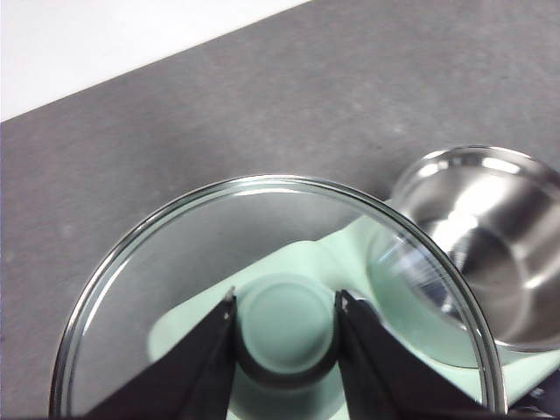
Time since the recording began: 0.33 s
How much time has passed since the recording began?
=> 0.33 s
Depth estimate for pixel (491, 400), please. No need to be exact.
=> 134 mm
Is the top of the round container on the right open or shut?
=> The top of the container is open.
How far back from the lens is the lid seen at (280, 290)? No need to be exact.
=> 108 mm
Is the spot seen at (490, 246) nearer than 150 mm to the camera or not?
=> nope
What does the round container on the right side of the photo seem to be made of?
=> Shiny silver metal
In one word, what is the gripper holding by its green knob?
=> Lid
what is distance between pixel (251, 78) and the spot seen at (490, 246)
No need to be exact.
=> 371 mm
